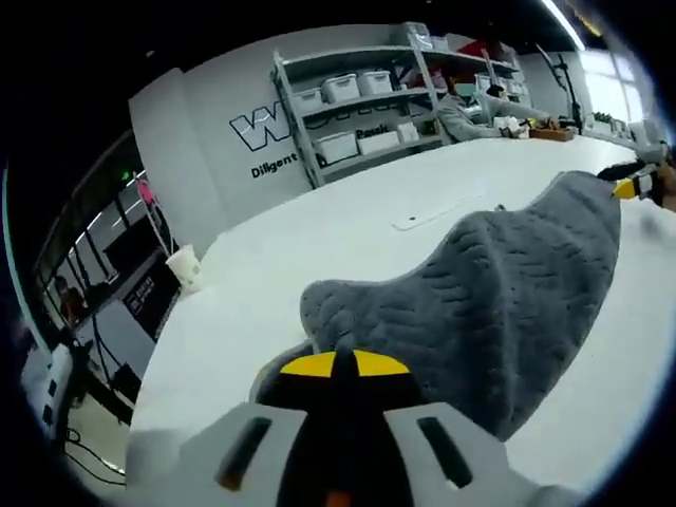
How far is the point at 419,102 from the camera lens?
8.065ft

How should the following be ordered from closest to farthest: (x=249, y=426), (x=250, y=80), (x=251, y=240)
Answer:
(x=249, y=426)
(x=251, y=240)
(x=250, y=80)

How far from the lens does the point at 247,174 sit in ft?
7.164

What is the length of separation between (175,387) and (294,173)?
8.086ft

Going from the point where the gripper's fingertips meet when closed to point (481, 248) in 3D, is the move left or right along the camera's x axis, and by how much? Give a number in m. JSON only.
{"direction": "right", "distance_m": 0.112}

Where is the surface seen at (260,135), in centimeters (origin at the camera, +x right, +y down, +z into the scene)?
(-89.4, -128.4, 207.9)

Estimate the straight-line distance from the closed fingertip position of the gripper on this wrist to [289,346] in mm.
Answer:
97

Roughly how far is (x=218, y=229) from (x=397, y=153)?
7.502ft

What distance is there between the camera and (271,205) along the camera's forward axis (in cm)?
240.8

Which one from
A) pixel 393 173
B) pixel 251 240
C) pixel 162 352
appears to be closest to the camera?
pixel 162 352

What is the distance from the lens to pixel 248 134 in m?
2.028

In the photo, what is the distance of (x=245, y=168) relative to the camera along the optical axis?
7.049ft

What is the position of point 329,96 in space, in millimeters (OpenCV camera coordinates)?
(-125, -1478, 1729)

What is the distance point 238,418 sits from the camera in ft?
0.206

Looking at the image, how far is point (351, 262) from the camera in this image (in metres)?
0.297

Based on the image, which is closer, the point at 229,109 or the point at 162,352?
the point at 162,352

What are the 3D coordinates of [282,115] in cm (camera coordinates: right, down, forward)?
(-66.4, -152.9, 207.7)

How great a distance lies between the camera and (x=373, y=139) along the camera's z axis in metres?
2.070

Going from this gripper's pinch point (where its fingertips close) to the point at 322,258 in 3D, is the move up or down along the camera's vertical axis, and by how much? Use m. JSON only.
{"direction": "up", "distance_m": 0.043}

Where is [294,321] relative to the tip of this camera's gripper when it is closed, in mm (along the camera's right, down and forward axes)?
(-49, 23, 105)

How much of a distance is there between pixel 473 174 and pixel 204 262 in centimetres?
75.5

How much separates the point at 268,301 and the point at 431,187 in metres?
0.405

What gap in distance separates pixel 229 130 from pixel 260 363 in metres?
2.523

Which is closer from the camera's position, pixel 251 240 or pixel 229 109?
pixel 251 240

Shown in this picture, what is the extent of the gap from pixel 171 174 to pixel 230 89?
3.718ft

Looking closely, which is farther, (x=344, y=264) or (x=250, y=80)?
(x=250, y=80)

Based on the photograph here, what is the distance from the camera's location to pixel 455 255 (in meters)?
0.168
